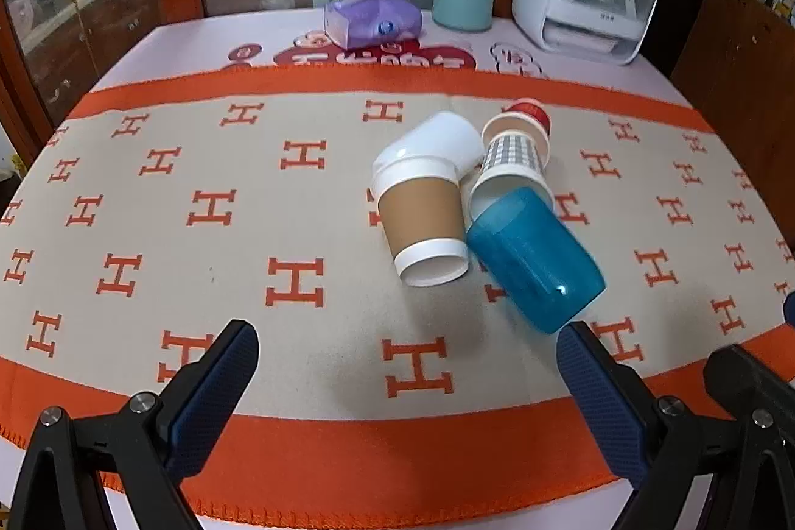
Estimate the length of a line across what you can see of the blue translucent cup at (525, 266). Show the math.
True span ≈ 6.6 cm
Edge pixels: (501, 287), (568, 230)
Span in pixels = √((568 - 501)² + (287 - 230)²) = 88 px
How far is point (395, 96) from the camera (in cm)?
45.4
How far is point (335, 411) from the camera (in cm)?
22.4
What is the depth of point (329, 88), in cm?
45.7
